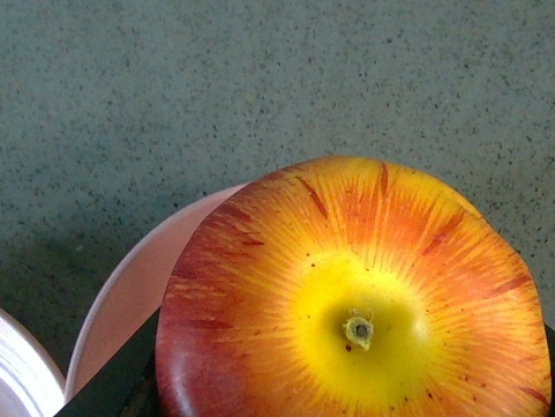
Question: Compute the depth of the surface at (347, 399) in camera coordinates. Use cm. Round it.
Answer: approx. 7cm

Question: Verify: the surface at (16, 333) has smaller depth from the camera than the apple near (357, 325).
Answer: no

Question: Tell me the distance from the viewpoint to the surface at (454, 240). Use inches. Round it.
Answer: approx. 3in

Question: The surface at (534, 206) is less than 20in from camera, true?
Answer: yes

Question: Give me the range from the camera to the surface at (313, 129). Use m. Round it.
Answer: approx. 0.24m

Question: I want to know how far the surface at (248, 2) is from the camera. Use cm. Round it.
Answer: approx. 28cm

